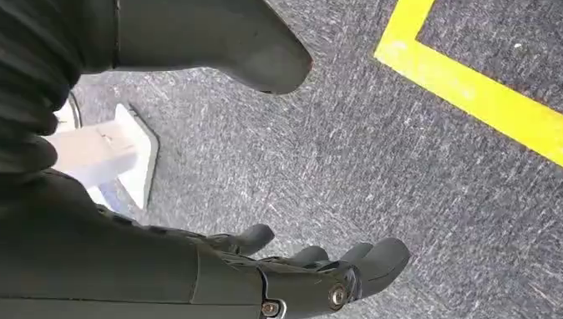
> If you stretched a string from the spot at (450, 261) straight to the spot at (110, 144), how long would it be? I need it in millimeters.
1141
> How far is the spot at (165, 210) from the spot at (129, 143)? I need it in millimeters.
272
> How far back from the lens is the spot at (129, 143)? I need it in millimeters.
1326
